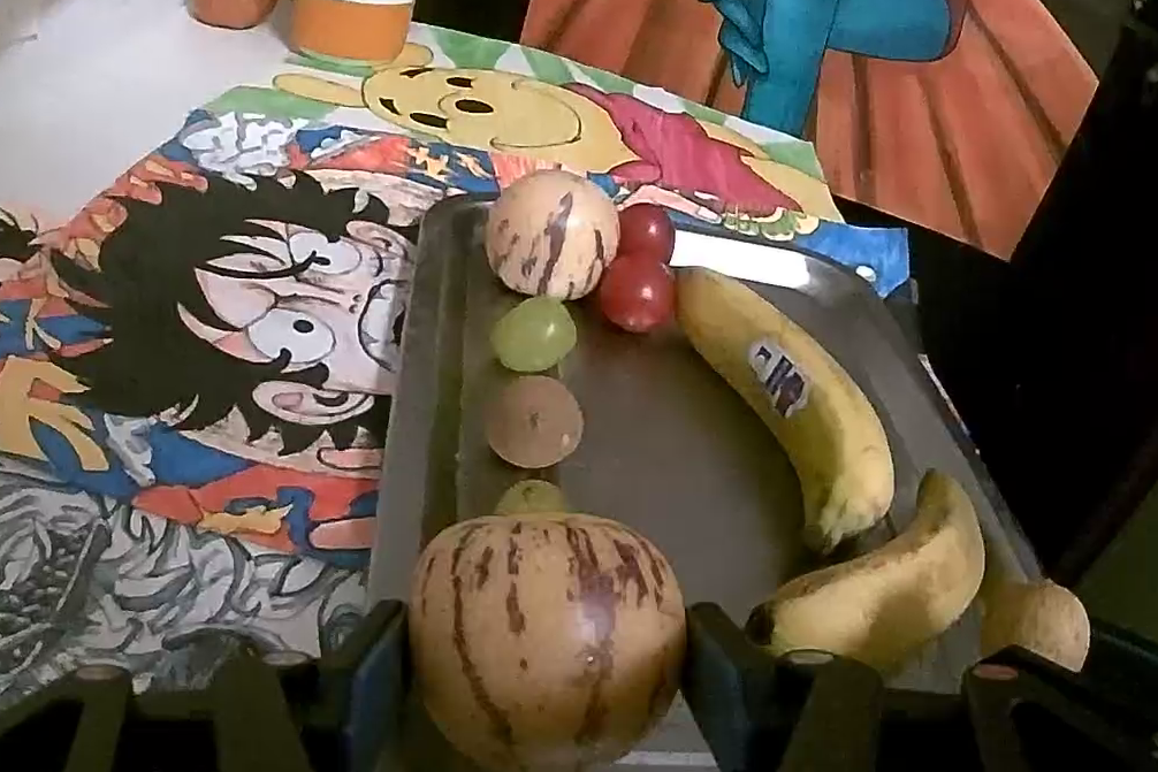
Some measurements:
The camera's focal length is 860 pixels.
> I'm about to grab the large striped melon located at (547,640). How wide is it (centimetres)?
4.7 cm
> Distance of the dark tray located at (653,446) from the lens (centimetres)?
26.7 cm
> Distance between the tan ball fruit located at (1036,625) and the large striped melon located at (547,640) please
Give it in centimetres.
11.3 cm
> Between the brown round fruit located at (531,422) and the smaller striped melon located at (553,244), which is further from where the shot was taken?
the smaller striped melon
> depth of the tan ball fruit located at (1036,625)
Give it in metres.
0.159 m
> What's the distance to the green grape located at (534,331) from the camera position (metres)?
0.274 m
